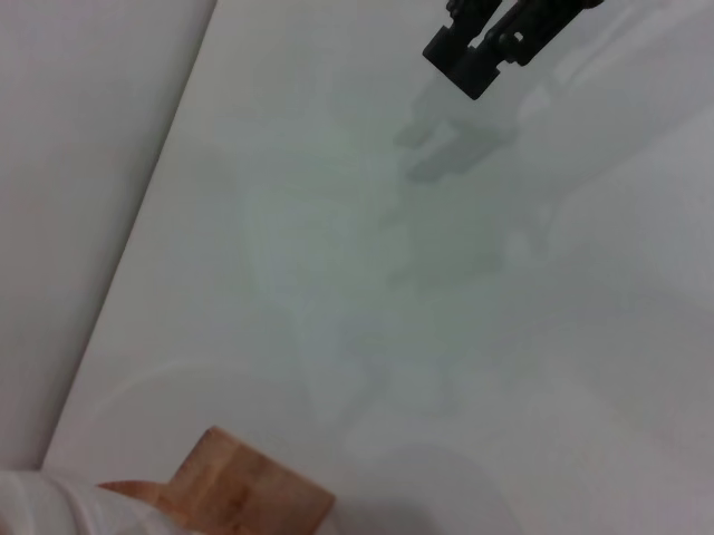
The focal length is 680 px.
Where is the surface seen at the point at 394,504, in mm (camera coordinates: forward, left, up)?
(326, -21, -112)

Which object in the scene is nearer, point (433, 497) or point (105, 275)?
point (433, 497)

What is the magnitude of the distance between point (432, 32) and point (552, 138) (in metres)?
0.116

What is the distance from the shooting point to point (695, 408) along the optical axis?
313 mm

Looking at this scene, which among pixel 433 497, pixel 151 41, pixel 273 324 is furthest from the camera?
pixel 151 41

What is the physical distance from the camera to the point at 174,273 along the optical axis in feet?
1.358

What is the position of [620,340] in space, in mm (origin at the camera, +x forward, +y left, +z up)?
(333, -132, -34)

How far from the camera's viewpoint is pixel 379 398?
35.0cm

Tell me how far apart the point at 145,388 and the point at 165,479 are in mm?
54

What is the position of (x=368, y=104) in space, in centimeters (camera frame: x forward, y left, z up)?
(43.4, -1.2, 10.6)

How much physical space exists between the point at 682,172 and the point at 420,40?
0.183 m

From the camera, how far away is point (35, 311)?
377mm

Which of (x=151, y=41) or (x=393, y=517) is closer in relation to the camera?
(x=393, y=517)

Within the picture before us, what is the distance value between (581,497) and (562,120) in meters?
0.208

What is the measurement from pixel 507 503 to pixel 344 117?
0.819ft

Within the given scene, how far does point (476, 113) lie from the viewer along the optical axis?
41.2 centimetres

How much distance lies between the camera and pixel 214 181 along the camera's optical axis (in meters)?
0.437

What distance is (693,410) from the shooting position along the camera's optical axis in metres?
0.312

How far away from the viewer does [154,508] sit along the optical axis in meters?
0.217

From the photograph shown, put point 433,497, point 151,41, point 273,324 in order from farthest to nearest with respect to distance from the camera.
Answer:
point 151,41 → point 273,324 → point 433,497

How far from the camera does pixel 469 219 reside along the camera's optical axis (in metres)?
0.382

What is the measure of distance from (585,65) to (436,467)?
25.1 centimetres

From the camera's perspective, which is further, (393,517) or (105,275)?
(105,275)
